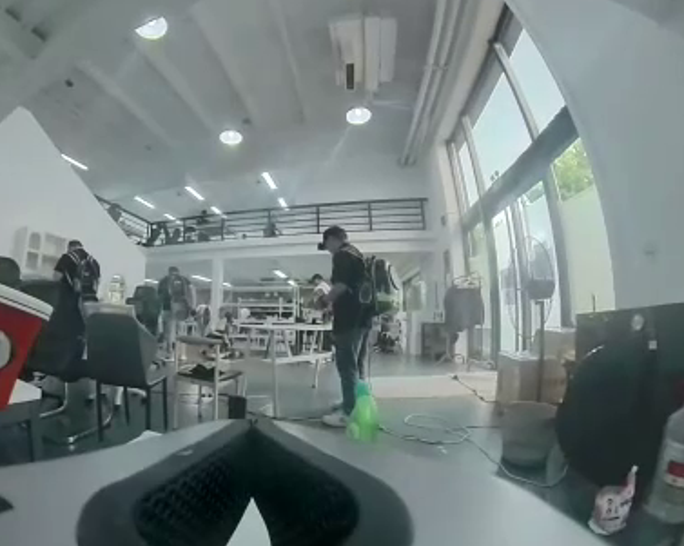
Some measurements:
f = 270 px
Compute the norm of the vector from point x=302, y=135 to point x=6, y=216. Give it in meters. Roughly is fine.
Answer:
6.2 metres
Estimate the camera's range to point x=340, y=196. Give it in meters. Roughly is fine.
Answer:
6.9 metres
Estimate the distance that separates point x=224, y=211 and point x=118, y=316. Give it in meters. Roughly is fine.
Answer:
6.6 metres
distance camera point x=6, y=216
Give it in meters. Roughly is fine.
Answer:
1.8 metres
For point x=113, y=165 and point x=501, y=196, how much farther from the camera is the first? Give it in meters. Roughly is fine.
Answer:
1.9 metres
What distance is point x=118, y=316 from the camera at? Give it in meters. Roughly is fine.
Answer:
1.1 metres
If I drew a straight line from point x=340, y=196 to point x=501, y=196, how long would it be? Give it in meters. Roughly is fine.
Answer:
3.8 metres
Along the viewing direction, how far away is point x=224, y=211? Give it in meters. Roughly is fine.
Answer:
7.0 metres
